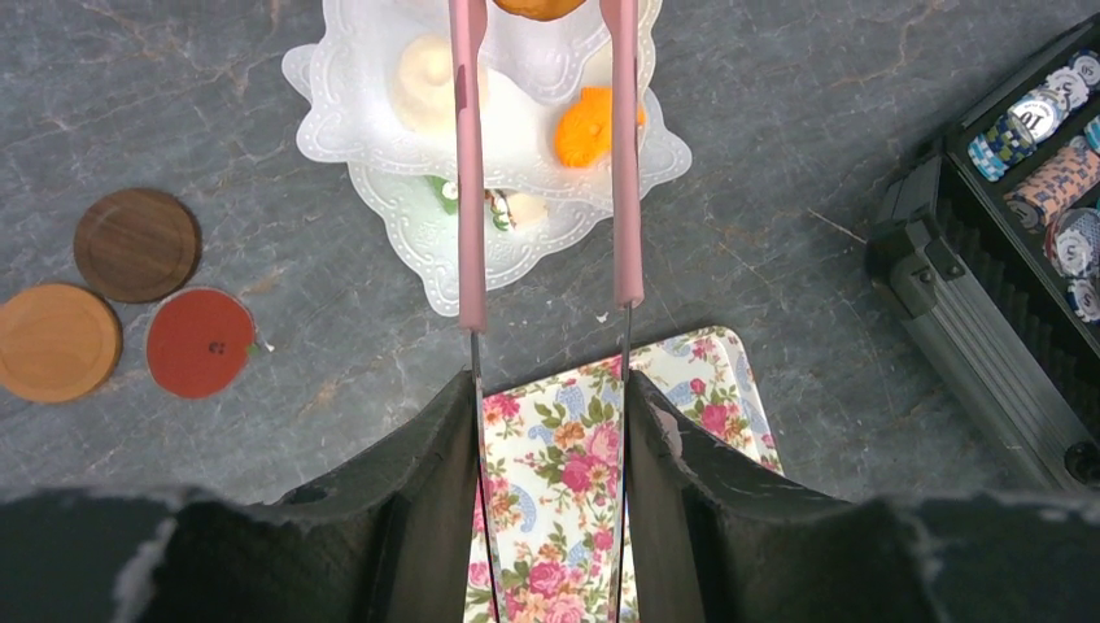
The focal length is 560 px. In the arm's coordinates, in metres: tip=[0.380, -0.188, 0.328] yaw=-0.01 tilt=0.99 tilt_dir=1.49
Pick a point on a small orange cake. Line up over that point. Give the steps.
Small orange cake: pixel (583, 136)
Going straight down, the gripper lands at: (517, 377)
Offset right in the picture: about 0.035 m
Offset up in the picture: about 0.140 m
Picture right, in the arm's axes = (cos(yaw), sin(yaw)) = (cos(-0.01), sin(-0.01)) = (1.000, -0.010)
Picture up, in the arm's axes = (-sin(yaw), cos(yaw)) = (0.010, 1.000)
Move = offset right * picture right + offset up * picture up = 0.035 * (1.000, -0.010) + 0.140 * (0.010, 1.000) = (0.036, 0.140) m
Target = tip + move = (0.380, -0.188) + (0.036, 0.140) = (0.416, -0.048) m
Distance to move = sqrt(0.036^2 + 0.140^2) = 0.145 m
Lined up before moving (within 0.02 m)? 0.145 >= 0.02, so no
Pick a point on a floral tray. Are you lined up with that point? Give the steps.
Floral tray: pixel (551, 421)
Going straight down, the gripper lands at: (517, 377)
Offset right in the picture: about 0.028 m
Offset up in the picture: about -0.036 m
Picture right, in the arm's axes = (cos(yaw), sin(yaw)) = (cos(-0.01), sin(-0.01)) = (1.000, -0.010)
Picture up, in the arm's axes = (-sin(yaw), cos(yaw)) = (0.010, 1.000)
Move = offset right * picture right + offset up * picture up = 0.028 * (1.000, -0.010) + (-0.036) * (0.010, 1.000) = (0.028, -0.036) m
Target = tip + move = (0.380, -0.188) + (0.028, -0.036) = (0.408, -0.224) m
Distance to move = sqrt(0.028^2 + (-0.036)^2) = 0.046 m
Lined up (within 0.02 m)? 0.046 >= 0.02, so no
